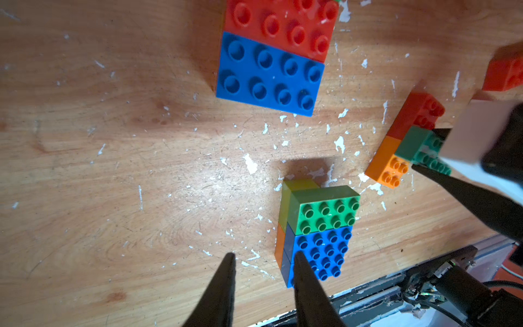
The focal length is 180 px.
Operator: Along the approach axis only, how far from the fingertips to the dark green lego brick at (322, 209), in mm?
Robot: About 59 mm.
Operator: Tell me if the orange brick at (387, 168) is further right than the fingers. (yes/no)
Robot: Yes.
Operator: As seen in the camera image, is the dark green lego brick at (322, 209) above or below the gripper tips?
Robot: In the camera image, the dark green lego brick at (322, 209) is above the gripper tips.
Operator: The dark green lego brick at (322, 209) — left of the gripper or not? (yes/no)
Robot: No.
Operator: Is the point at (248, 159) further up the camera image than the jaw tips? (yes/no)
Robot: Yes.
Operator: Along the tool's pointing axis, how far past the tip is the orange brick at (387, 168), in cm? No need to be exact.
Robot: About 11 cm along the axis.
